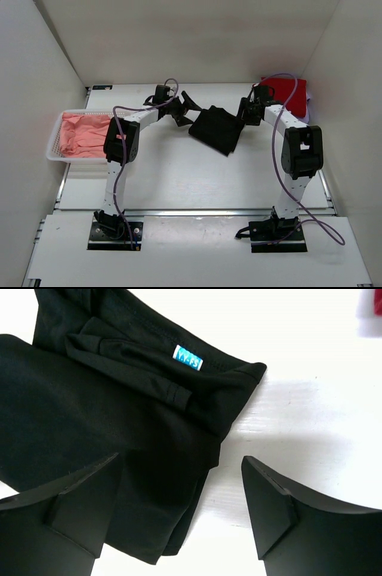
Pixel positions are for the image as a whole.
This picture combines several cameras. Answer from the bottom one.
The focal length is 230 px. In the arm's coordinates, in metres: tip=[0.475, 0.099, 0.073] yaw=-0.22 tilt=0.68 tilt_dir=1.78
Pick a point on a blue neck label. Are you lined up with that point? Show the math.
Blue neck label: at (188, 360)
Spot straight below the gripper: (201, 442)
Gap right in the picture ≈ -0.016 m
Gap up in the picture ≈ 0.064 m
Picture right, in the arm's axes = (cos(yaw), sin(yaw)) = (cos(-0.22), sin(-0.22)) = (0.976, -0.218)
Picture up, in the arm's axes = (-sin(yaw), cos(yaw)) = (0.218, 0.976)
Move = gap right × picture right + gap up × picture up = -0.016 × (0.976, -0.218) + 0.064 × (0.218, 0.976) = (-0.002, 0.066) m
Target = tip + move = (0.475, 0.099) + (-0.002, 0.066) = (0.473, 0.165) m
Length of the move = √((-0.002)² + 0.066²) = 0.066 m
Lined up (within 0.02 m)? 0.066 ≥ 0.02, so no
